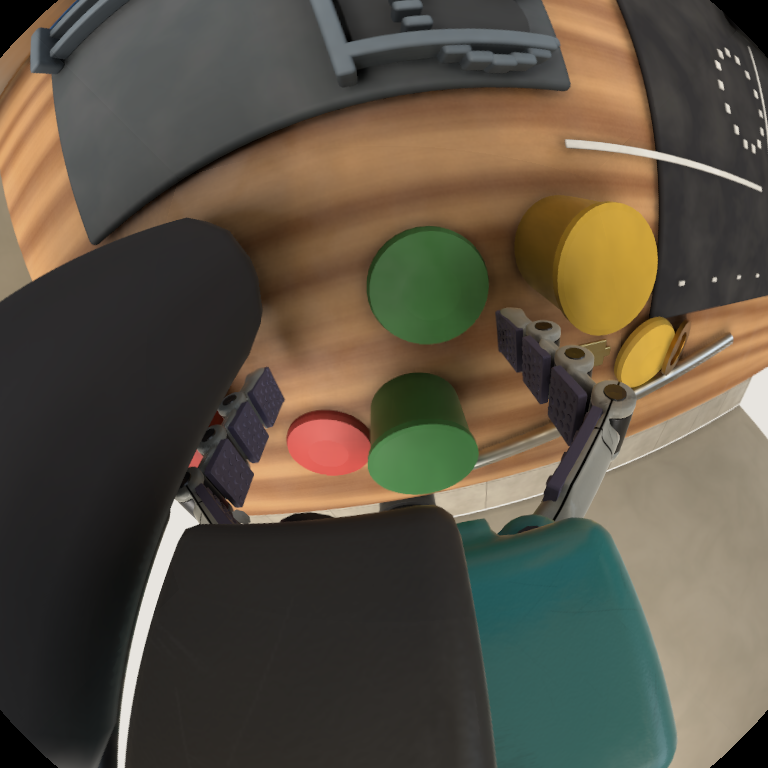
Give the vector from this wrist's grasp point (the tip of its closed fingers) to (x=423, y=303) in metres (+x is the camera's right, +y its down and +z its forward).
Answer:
(0.021, -0.027, 0.000)

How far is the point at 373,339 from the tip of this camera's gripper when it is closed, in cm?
2.8

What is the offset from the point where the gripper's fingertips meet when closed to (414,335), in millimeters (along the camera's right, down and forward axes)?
(17, -13, 14)

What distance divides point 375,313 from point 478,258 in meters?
0.061

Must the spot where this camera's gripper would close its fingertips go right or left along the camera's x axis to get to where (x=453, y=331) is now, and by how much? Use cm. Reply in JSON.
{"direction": "right", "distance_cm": 3.9}

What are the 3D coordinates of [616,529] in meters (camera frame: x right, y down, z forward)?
(1.396, 0.874, 1.298)

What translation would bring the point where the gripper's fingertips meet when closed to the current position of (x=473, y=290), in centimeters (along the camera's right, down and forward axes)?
(4.7, -3.5, -0.2)

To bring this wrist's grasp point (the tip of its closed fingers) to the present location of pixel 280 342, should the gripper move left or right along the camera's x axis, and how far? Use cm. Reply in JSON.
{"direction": "left", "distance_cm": 6.1}

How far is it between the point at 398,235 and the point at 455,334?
62 millimetres

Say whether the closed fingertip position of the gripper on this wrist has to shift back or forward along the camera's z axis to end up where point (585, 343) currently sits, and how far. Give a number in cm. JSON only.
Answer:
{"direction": "forward", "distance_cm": 2.8}

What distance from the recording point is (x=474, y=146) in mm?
110

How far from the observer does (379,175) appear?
12.0 centimetres

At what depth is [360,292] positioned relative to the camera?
0.157m

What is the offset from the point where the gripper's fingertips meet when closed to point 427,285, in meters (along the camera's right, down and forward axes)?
(0.022, -0.035, -0.006)

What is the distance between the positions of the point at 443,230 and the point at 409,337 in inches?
2.37

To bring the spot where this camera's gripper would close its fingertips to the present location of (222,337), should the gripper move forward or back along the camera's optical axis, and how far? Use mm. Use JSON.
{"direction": "back", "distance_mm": 59}

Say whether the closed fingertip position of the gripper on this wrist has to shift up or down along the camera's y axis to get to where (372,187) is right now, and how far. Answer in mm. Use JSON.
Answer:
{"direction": "up", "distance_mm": 80}

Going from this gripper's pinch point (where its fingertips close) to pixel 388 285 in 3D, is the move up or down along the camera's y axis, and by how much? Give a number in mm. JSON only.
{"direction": "up", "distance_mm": 35}

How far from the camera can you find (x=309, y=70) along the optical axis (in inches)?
3.00

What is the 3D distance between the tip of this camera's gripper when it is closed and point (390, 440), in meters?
0.043
